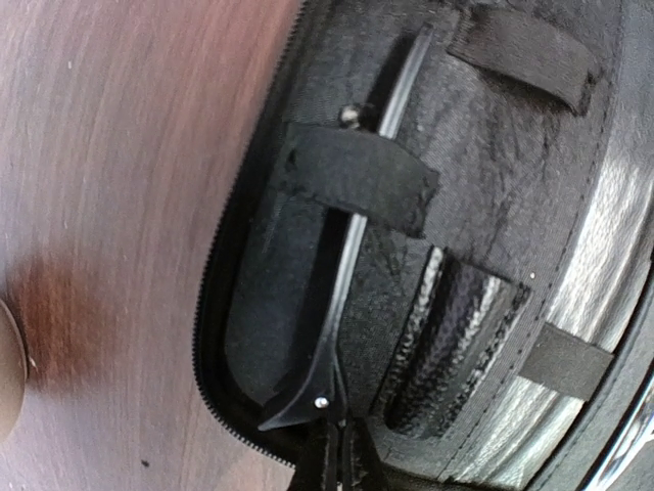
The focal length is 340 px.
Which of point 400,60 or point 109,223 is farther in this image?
point 109,223

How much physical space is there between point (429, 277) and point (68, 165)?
0.15 metres

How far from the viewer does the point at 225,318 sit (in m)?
0.11

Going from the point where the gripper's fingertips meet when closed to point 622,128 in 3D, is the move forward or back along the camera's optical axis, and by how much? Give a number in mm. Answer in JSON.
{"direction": "back", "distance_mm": 17}

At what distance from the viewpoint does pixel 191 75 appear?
10.1 centimetres

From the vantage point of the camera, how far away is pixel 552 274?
3.35 inches

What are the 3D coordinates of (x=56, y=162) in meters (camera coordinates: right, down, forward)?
(-0.126, -0.042, 0.117)

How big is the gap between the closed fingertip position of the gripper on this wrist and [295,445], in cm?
2.0

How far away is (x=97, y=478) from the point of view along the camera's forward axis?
5.59 inches

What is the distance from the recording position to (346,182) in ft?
0.28

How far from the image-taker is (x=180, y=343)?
0.11 m

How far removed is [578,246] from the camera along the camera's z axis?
0.08 metres

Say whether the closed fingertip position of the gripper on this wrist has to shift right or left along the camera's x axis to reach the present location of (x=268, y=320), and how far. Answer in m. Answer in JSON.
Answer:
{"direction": "left", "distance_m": 0.022}

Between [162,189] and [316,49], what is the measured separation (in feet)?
0.23

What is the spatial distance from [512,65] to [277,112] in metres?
0.07

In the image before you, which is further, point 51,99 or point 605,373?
point 51,99

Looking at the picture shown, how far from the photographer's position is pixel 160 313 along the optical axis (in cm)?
11.4

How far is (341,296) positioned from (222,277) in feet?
0.13

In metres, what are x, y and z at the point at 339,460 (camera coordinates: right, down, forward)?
(0.001, 0.052, 0.077)

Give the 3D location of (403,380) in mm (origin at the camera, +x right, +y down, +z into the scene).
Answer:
(20, 36, 96)

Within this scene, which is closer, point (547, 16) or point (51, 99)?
point (547, 16)

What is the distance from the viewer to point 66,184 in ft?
0.38

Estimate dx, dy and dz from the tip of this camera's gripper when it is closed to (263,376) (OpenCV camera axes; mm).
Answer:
(-25, -14, 13)

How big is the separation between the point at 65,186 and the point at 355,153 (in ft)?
0.42

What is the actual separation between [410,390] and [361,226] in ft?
0.16
